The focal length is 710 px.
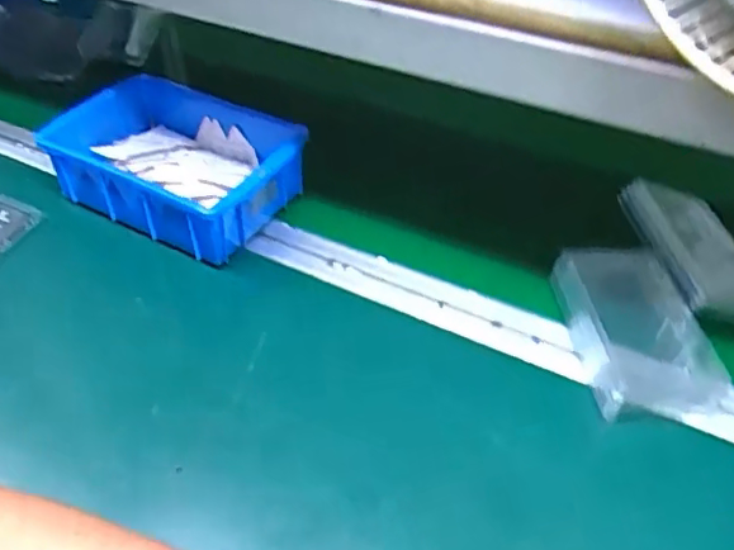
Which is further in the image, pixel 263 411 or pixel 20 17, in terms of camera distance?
pixel 20 17

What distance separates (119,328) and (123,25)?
0.391m

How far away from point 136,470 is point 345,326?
0.178 m

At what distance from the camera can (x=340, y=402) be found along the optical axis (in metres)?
0.480

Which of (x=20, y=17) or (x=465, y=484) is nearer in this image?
(x=465, y=484)

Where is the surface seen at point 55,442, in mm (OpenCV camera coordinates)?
(-219, 118, 489)

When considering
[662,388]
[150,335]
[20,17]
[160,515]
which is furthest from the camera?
[20,17]

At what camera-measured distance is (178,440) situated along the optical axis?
1.535ft

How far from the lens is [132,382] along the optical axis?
519mm

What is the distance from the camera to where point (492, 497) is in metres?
0.445

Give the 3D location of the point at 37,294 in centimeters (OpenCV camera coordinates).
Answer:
(-26.4, 1.6, 55.8)

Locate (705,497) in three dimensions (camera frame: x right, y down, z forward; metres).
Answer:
(0.202, 0.134, 0.441)

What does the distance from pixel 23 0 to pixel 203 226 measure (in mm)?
535

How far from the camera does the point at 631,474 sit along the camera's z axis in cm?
45.3

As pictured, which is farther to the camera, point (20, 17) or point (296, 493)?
point (20, 17)

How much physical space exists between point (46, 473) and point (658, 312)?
0.431m

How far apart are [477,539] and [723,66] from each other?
0.291m

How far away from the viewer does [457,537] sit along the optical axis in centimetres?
43.9

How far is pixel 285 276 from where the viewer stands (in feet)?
1.869

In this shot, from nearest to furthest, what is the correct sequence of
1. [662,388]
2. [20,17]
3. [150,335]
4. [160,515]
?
[160,515] → [662,388] → [150,335] → [20,17]

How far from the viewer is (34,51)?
902 mm

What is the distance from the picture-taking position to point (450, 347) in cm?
52.1

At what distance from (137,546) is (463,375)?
237mm
